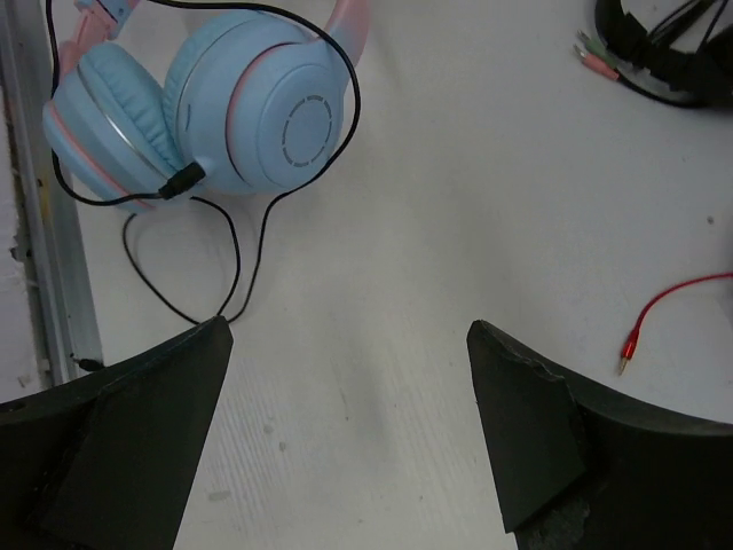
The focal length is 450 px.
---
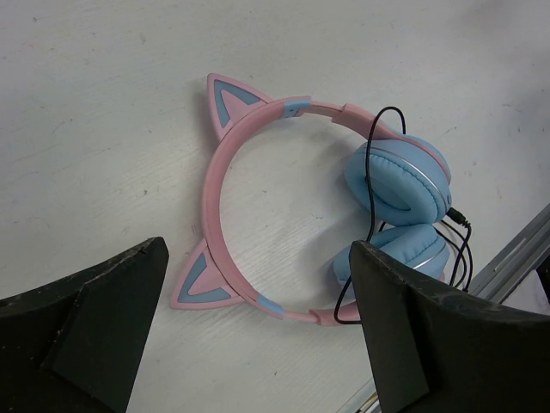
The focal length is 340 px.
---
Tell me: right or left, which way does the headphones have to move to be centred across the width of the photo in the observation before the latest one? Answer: Right.
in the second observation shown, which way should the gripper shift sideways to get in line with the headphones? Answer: Right.
